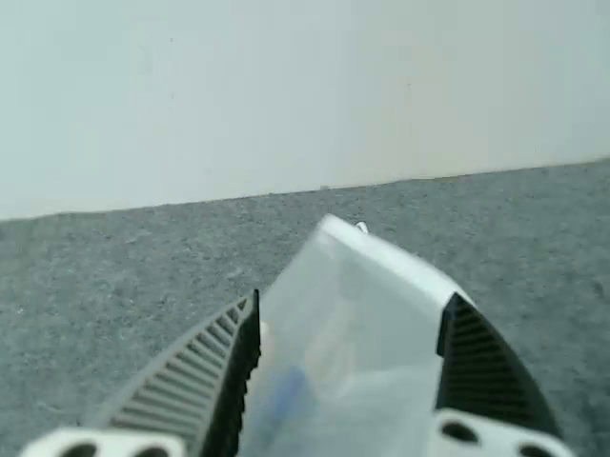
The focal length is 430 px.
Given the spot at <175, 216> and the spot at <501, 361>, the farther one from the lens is the spot at <175, 216>.
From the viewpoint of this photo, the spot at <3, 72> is 41.6 cm away.
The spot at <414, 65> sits 54.6 cm from the camera.
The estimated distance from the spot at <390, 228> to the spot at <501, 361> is 44.8 cm.
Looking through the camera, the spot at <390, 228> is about 53.7 cm away.
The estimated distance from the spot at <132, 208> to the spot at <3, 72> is 19.0 cm.
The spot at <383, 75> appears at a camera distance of 54.1 cm.
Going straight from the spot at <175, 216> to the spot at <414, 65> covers 35.3 cm.
